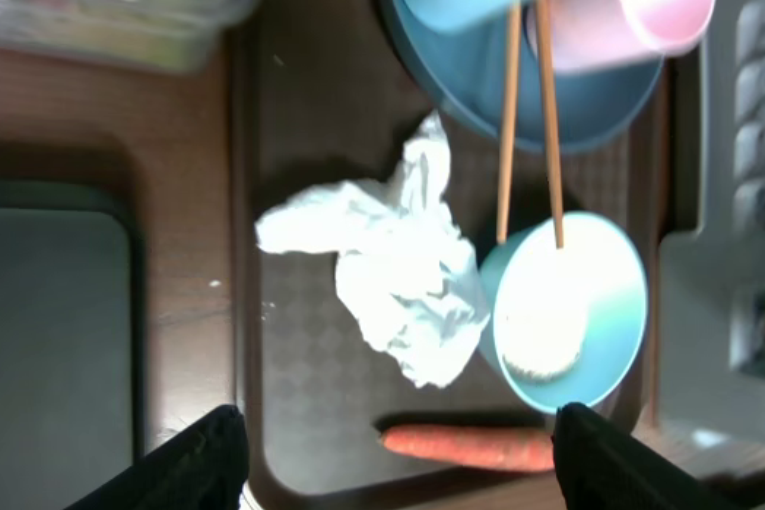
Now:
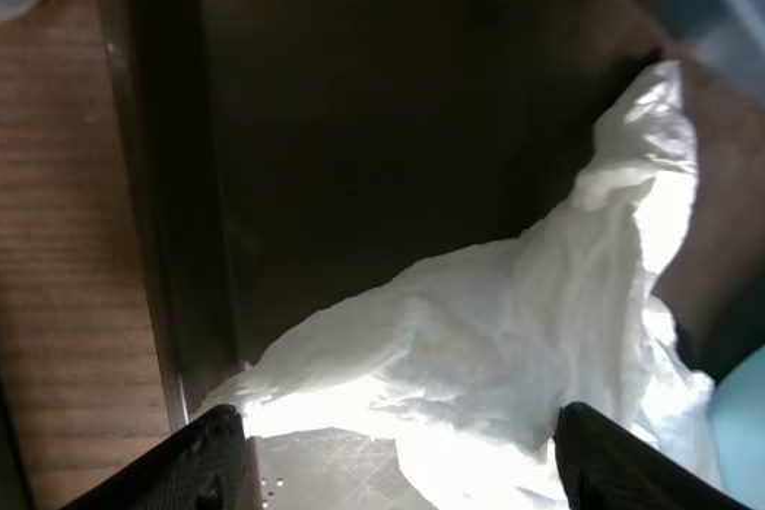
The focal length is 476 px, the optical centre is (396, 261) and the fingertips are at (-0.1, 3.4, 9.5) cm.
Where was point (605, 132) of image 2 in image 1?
[414, 134]
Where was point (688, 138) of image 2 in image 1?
[443, 135]
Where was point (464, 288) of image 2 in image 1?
[367, 193]
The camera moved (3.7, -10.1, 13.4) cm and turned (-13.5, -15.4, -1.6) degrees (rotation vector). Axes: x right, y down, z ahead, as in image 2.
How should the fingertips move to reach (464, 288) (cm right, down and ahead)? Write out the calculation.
In image 1: (367, 193)
Lens distortion: small
With the camera's turn undone = (367, 193) rotated by (13.5, 15.4, 1.6) degrees = (503, 70)
Shift in y = 70 − 288 = -218 px
Pixels from centre = 70 − 261 = -191 px
Depth = (focal length × move down − pixels from centre × move ahead) ÷ shift = (476 × (-10.1) − (-191) × 13.4) ÷ (-218) = (-4807.6 − (-2559.4)) ÷ (-218) = -2248.2 ÷ (-218) = 10.3 cm
Right of the camera = (x − centre x) × depth ÷ focal length = (464 − 396) × 10.3 ÷ 476 = 1.5 cm
Down from the camera = (y − centre y) × depth ÷ focal length = (288 − 261) × 10.3 ÷ 476 = 0.6 cm
From the fingertips = (right, down, depth) − fingertips = (1.5, 0.6, 10.3) − (-0.1, 3.4, 9.5) = (1.6, -2.8, 0.8) cm
Would the fingertips close on that exact spot? no
